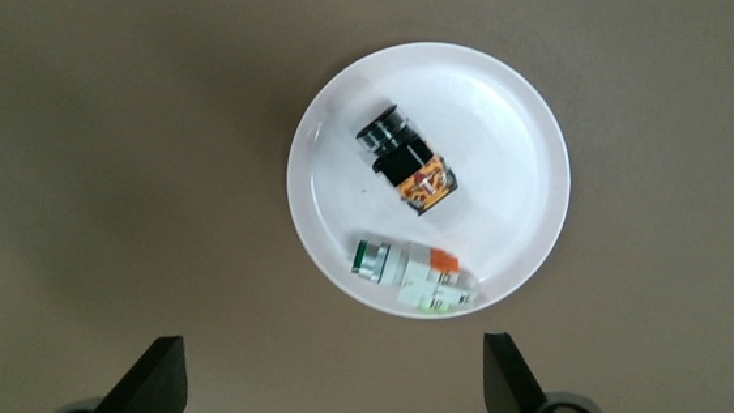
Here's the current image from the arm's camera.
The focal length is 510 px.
* **the plate seen at [466, 103] left-right offset:** Right 7.8 centimeters
* **fingertip plane to the plate seen at [466, 103]:** 17.8 centimeters
* **gripper line to the plate seen at [466, 103], vertical (wrist cam):** Up 7.6 centimeters
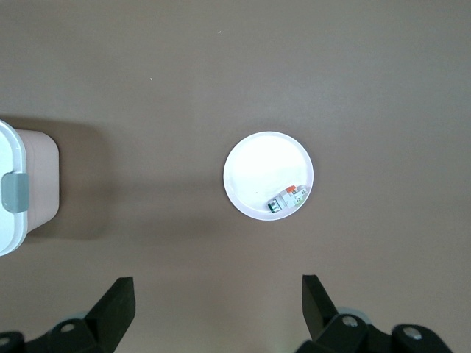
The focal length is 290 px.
* **the plate seen at [268, 162] left-right offset:** Right 8.1 centimeters
* **fingertip plane to the plate seen at [268, 162]:** 43.8 centimeters
* **gripper line to the plate seen at [268, 162], vertical (wrist cam):** Up 4.2 centimeters
